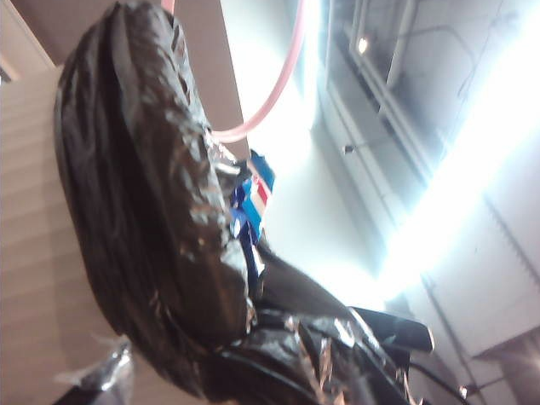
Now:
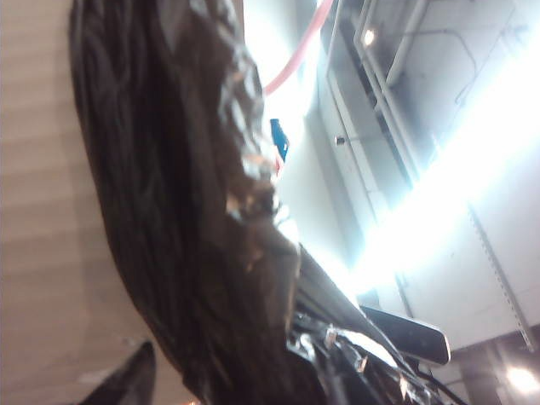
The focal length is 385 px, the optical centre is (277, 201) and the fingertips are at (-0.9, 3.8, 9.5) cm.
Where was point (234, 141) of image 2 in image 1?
[183, 199]
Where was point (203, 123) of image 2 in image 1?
[158, 189]
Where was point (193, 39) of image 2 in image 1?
[146, 125]
